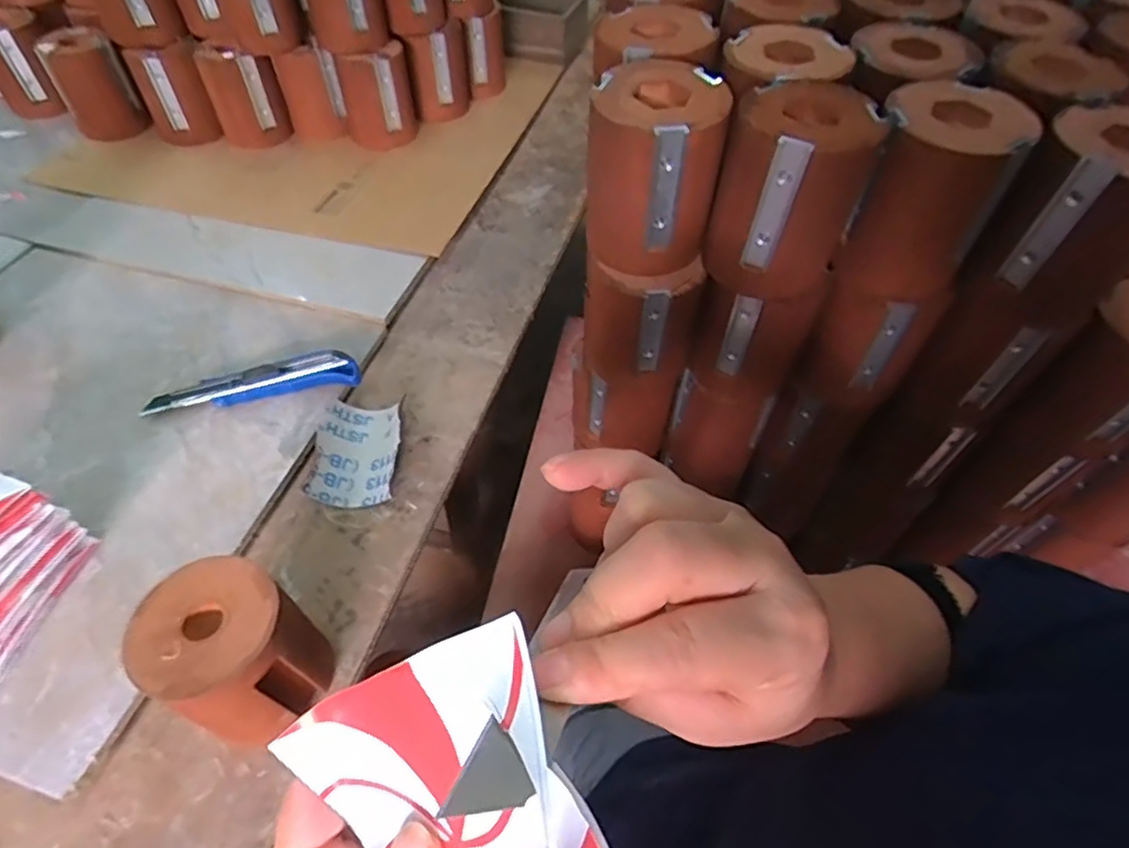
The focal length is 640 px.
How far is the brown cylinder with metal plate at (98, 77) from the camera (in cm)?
74.9
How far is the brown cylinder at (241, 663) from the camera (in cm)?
37.0
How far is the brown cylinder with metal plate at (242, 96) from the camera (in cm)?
74.5
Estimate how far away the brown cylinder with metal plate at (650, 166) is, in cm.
39.6
